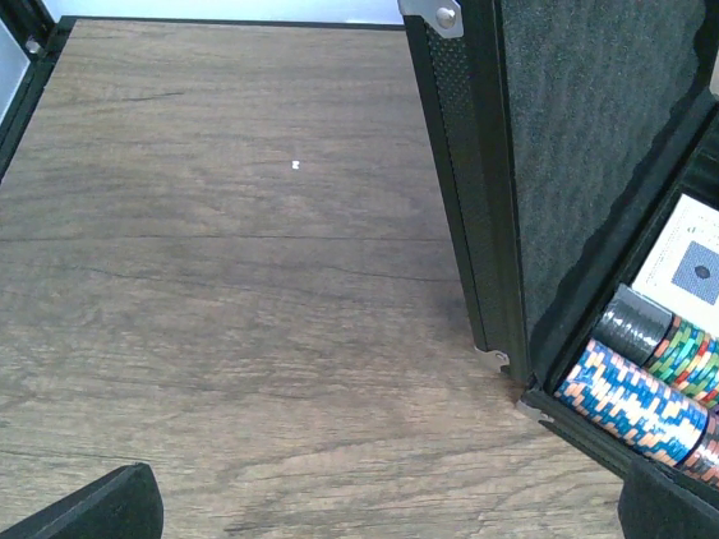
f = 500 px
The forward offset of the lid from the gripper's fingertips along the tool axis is 0.19 metres.
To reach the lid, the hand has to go right.
